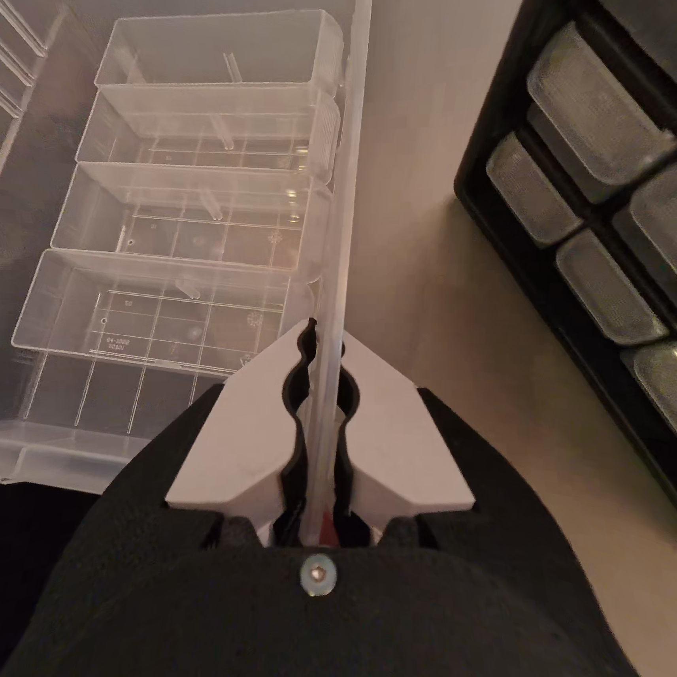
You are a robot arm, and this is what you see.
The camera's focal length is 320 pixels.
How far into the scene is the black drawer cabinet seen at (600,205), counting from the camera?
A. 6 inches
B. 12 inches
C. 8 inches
A
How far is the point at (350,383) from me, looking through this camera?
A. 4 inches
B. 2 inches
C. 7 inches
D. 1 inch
A
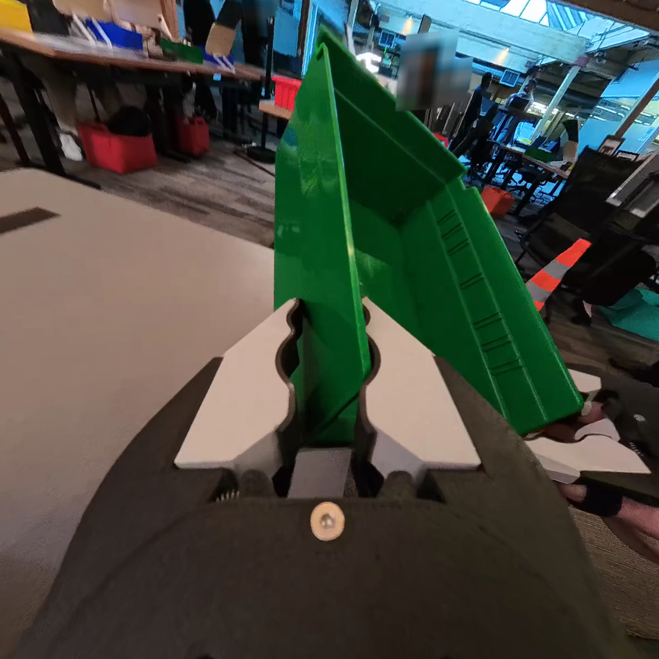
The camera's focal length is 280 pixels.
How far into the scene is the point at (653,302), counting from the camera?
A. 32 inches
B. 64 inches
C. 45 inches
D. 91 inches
D
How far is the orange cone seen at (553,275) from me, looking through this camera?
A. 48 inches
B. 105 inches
A
